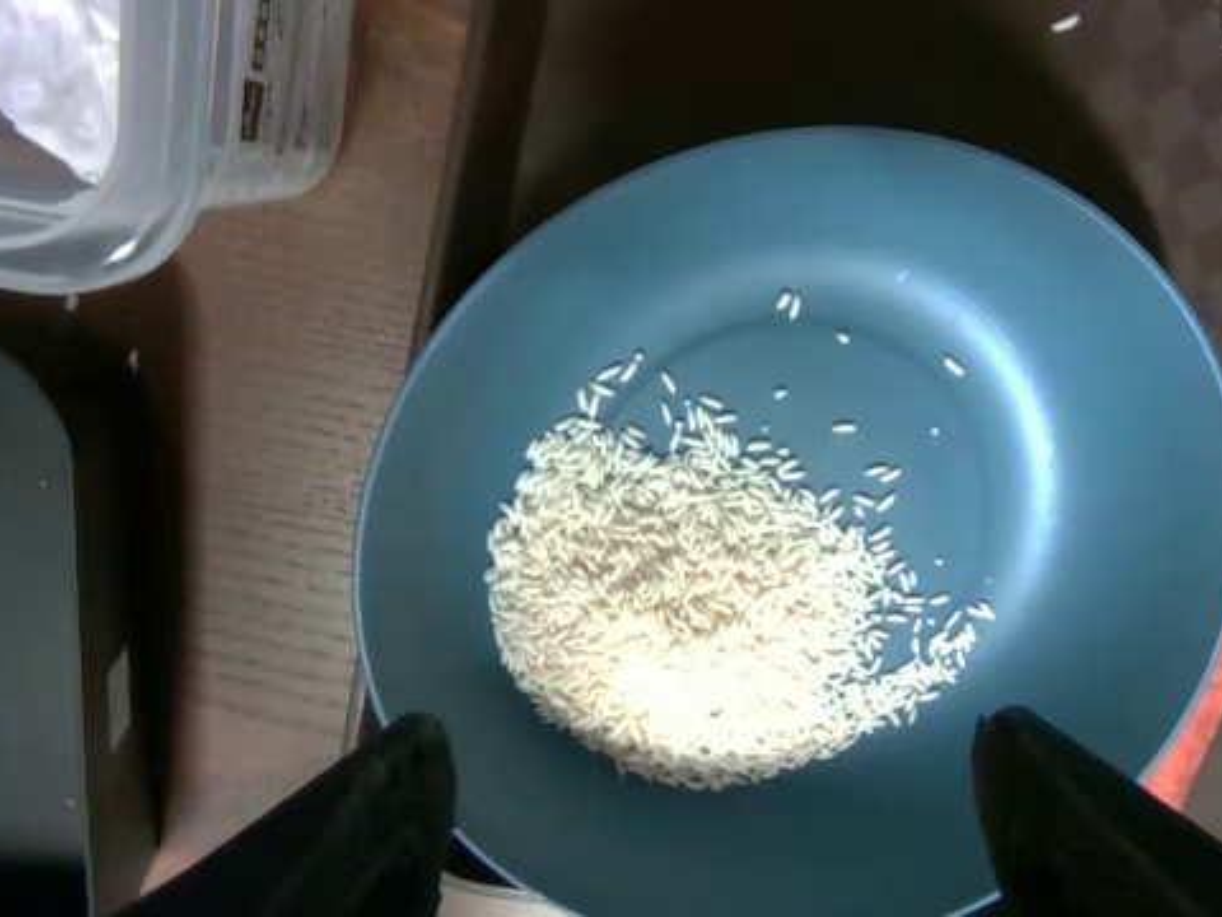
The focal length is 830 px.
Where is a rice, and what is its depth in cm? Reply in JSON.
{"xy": [686, 589], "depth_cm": 22.4}
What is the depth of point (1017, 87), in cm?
20.2
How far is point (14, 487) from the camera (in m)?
0.162
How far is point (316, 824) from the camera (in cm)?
6.7
